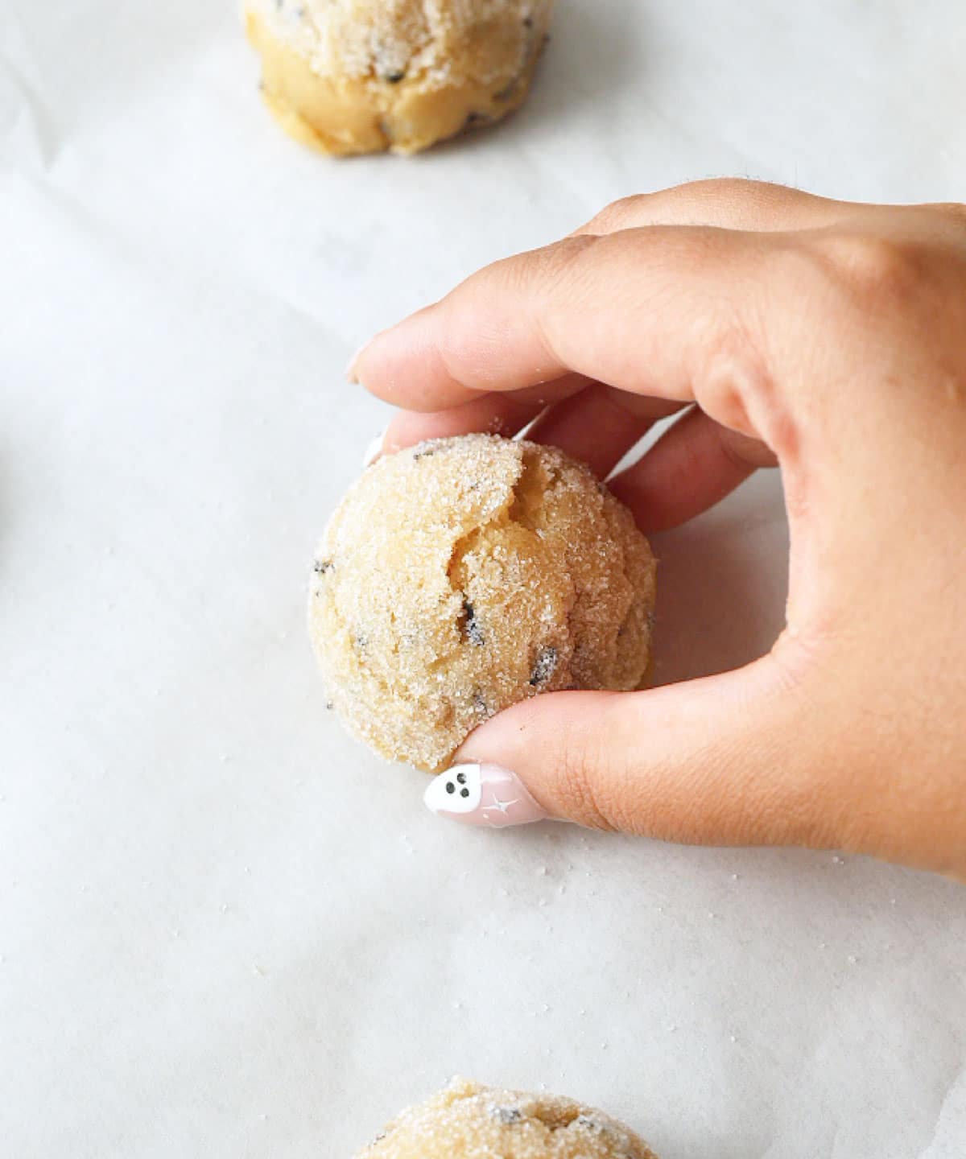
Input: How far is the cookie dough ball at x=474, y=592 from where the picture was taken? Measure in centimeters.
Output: 25.2
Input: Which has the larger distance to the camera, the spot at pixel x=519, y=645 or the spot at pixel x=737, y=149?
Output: spot at pixel x=737, y=149
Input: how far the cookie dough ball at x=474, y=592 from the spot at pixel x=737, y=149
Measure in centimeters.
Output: 11.9
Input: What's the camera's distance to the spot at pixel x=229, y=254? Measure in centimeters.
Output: 32.3
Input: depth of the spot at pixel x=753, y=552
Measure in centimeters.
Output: 29.8
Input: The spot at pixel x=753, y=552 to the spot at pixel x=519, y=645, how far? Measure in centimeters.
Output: 6.0
